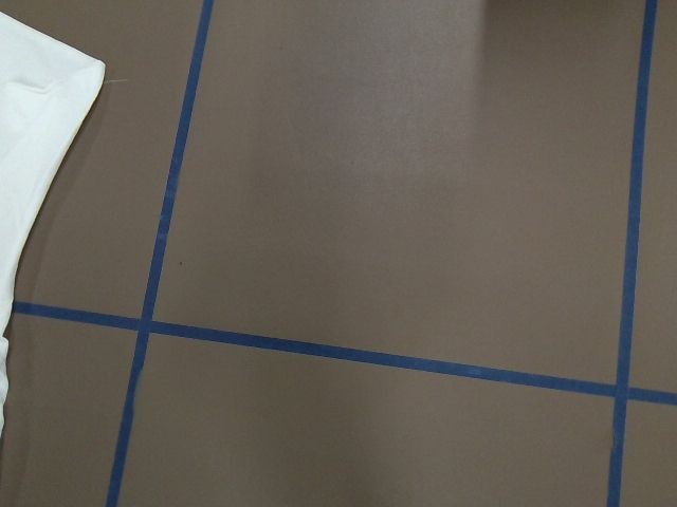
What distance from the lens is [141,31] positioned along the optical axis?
1.490 feet

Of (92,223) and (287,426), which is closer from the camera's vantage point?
(287,426)

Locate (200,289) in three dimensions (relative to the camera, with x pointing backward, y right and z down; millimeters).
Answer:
(-421, -120, 33)

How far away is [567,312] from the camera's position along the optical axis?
16.08 inches

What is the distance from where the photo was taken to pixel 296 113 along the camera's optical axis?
438 millimetres

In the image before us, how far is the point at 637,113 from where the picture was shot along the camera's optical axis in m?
0.428

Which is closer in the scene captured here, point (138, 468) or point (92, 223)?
point (138, 468)

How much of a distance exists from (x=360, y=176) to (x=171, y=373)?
233 millimetres

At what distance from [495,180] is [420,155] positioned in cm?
6.8

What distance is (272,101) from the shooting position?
1.445ft

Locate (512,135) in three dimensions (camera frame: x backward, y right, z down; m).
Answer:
(-0.429, 0.151, -0.102)

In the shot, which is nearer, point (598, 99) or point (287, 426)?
point (287, 426)

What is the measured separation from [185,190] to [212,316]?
11.4 cm

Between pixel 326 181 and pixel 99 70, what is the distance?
232 mm

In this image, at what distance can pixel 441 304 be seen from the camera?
0.413m

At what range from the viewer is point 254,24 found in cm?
45.1

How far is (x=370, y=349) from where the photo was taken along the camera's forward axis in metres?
0.410

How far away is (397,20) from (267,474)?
41.2 cm

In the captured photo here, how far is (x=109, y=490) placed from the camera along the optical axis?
1.318 ft

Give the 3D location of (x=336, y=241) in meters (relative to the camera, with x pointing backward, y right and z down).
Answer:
(-0.422, -0.003, -0.009)

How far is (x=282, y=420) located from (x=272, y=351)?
58mm
